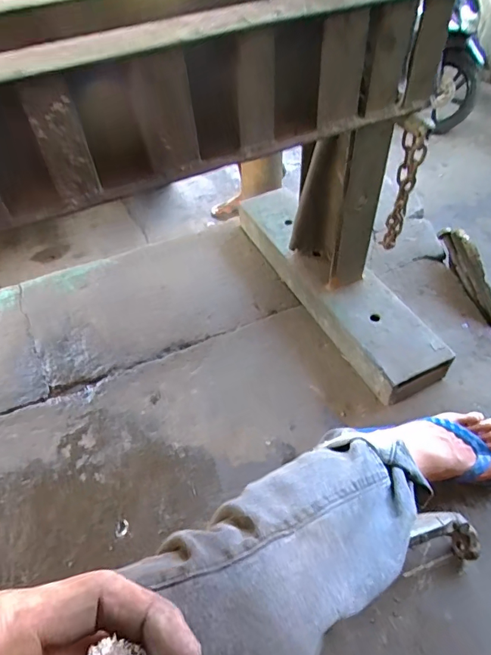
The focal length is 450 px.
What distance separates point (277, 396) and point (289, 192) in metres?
0.517

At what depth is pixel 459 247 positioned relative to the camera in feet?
3.044

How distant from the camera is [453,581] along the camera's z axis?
569 mm

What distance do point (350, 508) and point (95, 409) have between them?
548 mm

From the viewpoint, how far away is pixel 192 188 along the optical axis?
2738mm

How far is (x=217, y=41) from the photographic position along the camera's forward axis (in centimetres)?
38.1

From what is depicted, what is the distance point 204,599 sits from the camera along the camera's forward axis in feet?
0.743

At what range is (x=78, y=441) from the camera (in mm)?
730

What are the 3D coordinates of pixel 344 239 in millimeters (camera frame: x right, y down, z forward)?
(170, -151, 766)

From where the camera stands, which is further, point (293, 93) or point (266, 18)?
point (293, 93)

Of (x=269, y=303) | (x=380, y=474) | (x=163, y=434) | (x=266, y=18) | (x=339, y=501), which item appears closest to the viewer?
(x=339, y=501)

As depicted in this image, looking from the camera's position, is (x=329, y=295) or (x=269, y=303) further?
(x=269, y=303)

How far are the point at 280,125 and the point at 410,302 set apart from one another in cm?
51.4

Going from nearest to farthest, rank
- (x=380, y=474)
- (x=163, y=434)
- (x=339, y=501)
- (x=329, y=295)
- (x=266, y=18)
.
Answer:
(x=339, y=501) → (x=266, y=18) → (x=380, y=474) → (x=163, y=434) → (x=329, y=295)

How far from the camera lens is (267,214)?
1013 millimetres

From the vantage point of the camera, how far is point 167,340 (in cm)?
85.7

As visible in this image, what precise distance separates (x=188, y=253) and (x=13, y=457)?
540 millimetres

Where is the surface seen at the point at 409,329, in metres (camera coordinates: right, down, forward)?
(0.279, 0.004, 0.760)

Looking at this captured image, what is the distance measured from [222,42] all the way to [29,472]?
65.0 centimetres

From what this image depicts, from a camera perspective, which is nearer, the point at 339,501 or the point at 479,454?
the point at 339,501

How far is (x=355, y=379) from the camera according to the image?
0.777 m

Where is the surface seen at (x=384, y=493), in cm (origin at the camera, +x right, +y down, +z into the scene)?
(13.8, 16.4, 44.2)

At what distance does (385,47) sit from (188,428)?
582 mm
